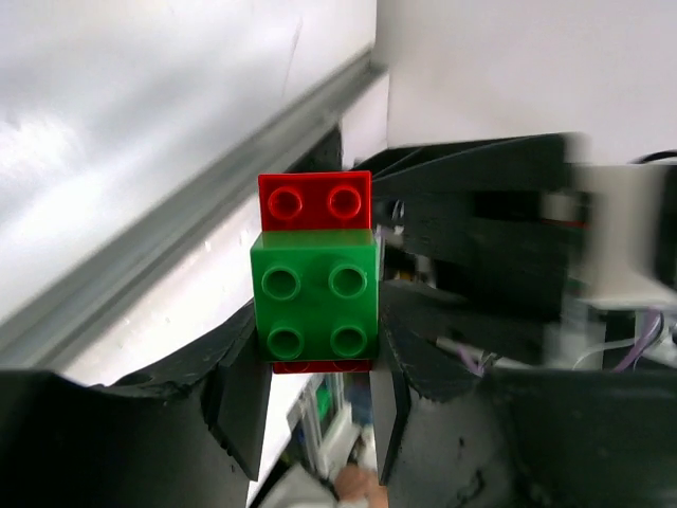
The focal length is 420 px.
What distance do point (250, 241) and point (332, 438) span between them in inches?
28.80

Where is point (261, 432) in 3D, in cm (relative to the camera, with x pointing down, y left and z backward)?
(4.9, 2.2, -11.7)

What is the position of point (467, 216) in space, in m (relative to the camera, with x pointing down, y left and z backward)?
(-0.020, -0.063, -0.204)

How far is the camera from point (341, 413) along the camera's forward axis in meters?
1.097

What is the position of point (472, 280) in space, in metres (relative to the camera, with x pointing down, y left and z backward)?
(0.012, -0.067, -0.207)

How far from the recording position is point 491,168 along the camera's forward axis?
16.9 cm

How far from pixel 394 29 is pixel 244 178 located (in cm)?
40.0

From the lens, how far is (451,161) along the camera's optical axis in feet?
0.574

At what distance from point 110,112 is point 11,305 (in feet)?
0.495

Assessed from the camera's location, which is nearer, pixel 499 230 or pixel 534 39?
pixel 499 230

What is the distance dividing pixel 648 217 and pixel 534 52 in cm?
55.8

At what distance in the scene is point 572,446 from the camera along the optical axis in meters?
0.030

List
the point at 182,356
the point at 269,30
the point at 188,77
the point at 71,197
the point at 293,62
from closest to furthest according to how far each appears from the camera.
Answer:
the point at 182,356 → the point at 71,197 → the point at 188,77 → the point at 269,30 → the point at 293,62

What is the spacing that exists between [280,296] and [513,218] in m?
0.133

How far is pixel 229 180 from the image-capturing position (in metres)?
0.454

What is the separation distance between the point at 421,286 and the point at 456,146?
2.88 inches

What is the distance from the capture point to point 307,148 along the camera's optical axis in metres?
0.566

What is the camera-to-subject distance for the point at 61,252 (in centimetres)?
30.1

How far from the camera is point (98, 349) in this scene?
1.152 ft

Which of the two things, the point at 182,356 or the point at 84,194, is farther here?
the point at 84,194

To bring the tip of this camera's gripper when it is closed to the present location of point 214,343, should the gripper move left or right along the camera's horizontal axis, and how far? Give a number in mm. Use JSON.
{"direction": "left", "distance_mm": 22}

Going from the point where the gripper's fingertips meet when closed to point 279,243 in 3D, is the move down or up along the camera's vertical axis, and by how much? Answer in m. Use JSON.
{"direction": "up", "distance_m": 0.020}

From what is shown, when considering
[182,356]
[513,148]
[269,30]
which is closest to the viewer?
[182,356]

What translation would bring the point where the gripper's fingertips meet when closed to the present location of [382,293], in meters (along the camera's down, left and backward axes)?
(0.001, -0.028, -0.059)

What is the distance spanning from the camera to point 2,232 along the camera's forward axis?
26.1 centimetres

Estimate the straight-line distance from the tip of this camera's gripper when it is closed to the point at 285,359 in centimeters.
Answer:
4.2

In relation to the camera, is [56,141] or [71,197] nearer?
[56,141]
